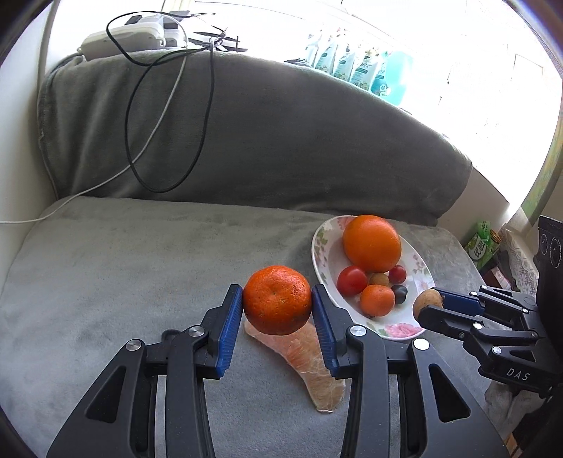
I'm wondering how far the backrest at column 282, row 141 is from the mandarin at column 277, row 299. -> 8.4 in
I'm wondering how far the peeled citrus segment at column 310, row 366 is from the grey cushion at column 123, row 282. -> 7.2 in
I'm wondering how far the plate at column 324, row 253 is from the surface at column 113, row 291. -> 8.7 in
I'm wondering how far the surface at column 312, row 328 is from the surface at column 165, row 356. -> 4.8 in
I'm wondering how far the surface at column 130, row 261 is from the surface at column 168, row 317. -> 2.9 in
